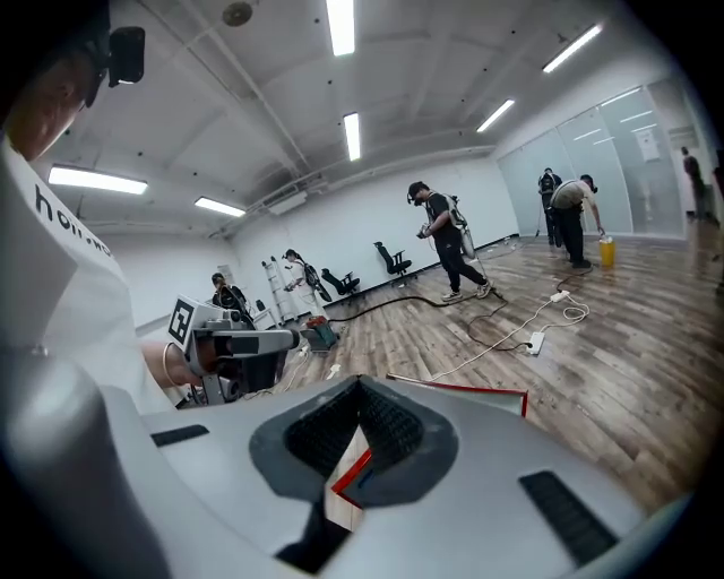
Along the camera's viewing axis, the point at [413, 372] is 1271 millimetres out.
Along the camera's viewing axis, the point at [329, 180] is 3625 millimetres out.
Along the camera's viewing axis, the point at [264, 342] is 178 millimetres out.
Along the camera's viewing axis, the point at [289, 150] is 2618 millimetres out.
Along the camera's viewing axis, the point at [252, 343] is 173 millimetres out.
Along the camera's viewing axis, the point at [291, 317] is 4537 millimetres out.
